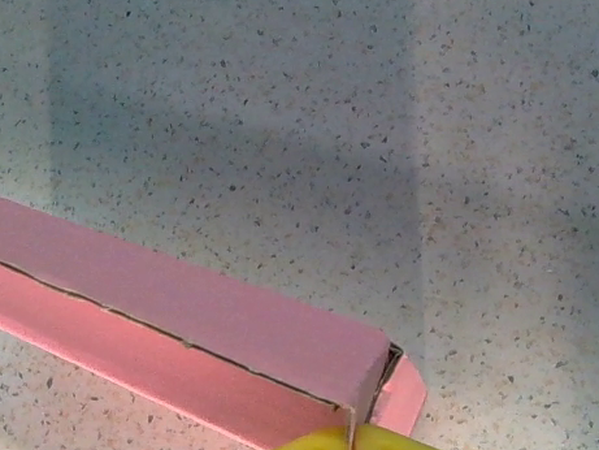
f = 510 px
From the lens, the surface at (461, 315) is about 21.5 cm away.
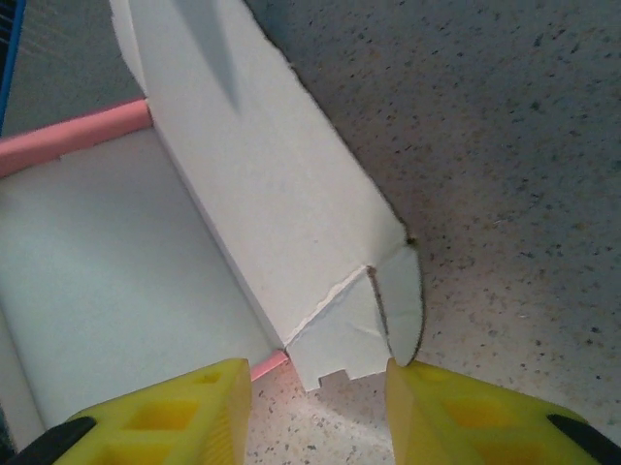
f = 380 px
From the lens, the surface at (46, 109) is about 48.8 cm away.
